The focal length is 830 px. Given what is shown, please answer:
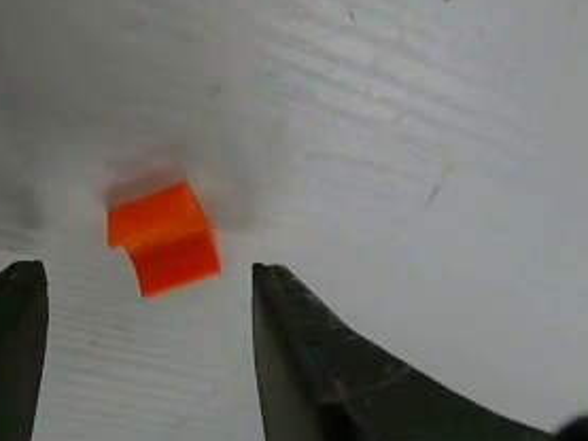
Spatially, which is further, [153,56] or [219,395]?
[219,395]

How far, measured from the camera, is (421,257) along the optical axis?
171 mm

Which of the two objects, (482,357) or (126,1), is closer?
(126,1)

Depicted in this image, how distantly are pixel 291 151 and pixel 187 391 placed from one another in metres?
0.067

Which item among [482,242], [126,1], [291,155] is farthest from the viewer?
[482,242]

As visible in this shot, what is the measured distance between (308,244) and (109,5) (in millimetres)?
63

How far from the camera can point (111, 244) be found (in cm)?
14.7

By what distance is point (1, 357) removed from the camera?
109 millimetres

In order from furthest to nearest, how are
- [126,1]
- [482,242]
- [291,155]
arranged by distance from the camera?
[482,242]
[291,155]
[126,1]

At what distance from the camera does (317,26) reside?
0.432 ft

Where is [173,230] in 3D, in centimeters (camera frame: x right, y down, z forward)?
(-2.2, 0.2, 14.7)

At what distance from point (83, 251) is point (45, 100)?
3.4cm

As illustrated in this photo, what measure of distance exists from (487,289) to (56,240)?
89mm

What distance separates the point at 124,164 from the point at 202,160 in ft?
0.045

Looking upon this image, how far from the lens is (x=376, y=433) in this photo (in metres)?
0.075

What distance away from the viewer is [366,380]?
0.302 feet

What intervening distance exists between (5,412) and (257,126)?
0.063m

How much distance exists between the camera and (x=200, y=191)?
149 mm

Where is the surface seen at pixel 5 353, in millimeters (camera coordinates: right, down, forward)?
(-40, 18, 110)

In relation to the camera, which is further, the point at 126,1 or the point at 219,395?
the point at 219,395

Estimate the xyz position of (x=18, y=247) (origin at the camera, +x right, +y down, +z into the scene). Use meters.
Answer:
(-0.051, 0.005, 0.149)

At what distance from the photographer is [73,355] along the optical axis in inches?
6.73

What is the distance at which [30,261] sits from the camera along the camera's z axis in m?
0.152
